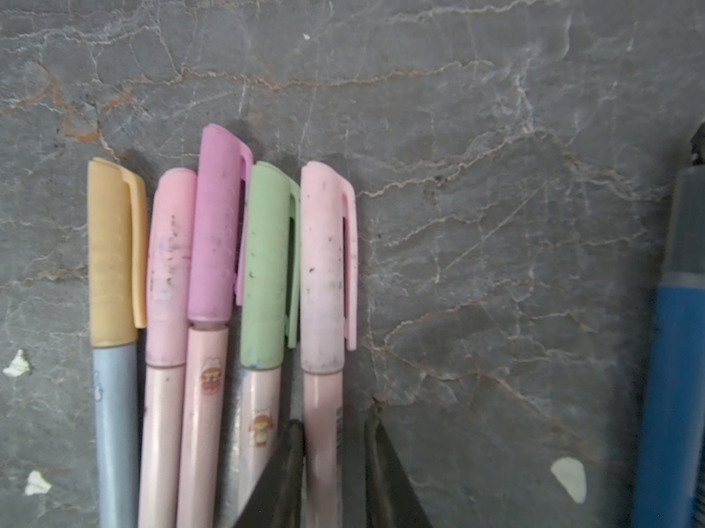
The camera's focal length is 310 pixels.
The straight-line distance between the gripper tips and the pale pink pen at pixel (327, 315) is 1.4 in.
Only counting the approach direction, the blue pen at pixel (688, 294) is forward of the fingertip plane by 0.2 in.
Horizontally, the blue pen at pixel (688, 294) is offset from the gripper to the right.
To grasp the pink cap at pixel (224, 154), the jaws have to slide left.
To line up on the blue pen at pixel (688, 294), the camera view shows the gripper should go up.
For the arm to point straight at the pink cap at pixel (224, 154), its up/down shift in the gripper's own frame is 2.8 in up.
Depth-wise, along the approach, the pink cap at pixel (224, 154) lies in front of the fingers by 1.5 in.
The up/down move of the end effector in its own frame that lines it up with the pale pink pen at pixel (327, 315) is 1.4 in up.
